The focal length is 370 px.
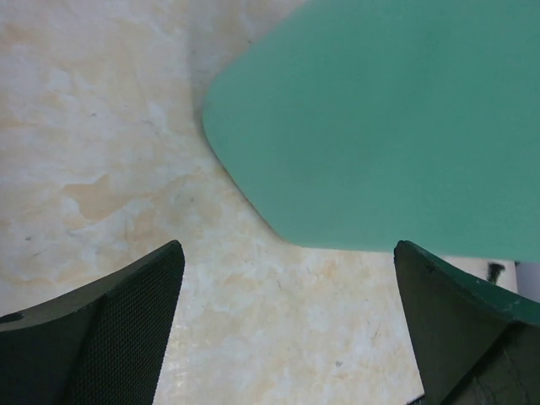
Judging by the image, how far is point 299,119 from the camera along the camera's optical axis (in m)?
0.22

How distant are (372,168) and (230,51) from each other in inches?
7.67

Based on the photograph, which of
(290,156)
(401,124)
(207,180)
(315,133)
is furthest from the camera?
(207,180)

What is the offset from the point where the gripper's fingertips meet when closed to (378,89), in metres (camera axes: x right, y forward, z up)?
(0.045, 0.026, 0.075)

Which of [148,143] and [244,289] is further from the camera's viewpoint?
[244,289]

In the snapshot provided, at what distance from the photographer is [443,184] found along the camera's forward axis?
18.3cm

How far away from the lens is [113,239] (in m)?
0.26

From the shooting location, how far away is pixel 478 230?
19.0 cm

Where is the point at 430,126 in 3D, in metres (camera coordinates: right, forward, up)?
(0.077, 0.171, 0.036)

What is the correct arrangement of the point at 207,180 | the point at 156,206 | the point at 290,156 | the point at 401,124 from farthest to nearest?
the point at 207,180, the point at 156,206, the point at 290,156, the point at 401,124

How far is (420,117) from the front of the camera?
0.560ft

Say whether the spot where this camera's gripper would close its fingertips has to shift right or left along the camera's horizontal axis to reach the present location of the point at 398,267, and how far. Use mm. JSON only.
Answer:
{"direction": "right", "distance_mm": 43}

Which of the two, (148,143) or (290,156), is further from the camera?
(148,143)

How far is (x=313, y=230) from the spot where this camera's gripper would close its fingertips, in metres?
0.14

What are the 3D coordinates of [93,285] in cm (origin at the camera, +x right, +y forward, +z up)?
(-4.7, 9.9, -2.2)

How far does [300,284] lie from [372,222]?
139 mm

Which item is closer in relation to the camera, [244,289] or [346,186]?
[346,186]

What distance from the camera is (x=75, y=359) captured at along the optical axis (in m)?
0.08

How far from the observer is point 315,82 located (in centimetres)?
19.6

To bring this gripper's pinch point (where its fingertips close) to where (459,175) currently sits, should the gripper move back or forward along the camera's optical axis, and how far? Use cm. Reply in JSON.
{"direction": "forward", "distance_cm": 2.5}

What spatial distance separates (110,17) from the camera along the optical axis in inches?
10.57

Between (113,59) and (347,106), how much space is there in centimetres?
17.8

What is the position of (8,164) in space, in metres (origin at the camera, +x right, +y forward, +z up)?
(-0.155, 0.223, 0.023)

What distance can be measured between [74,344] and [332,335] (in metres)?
0.34

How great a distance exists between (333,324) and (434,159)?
24.8 centimetres

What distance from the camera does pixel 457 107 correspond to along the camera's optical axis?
0.16m

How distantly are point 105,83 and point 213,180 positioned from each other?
10.6 centimetres
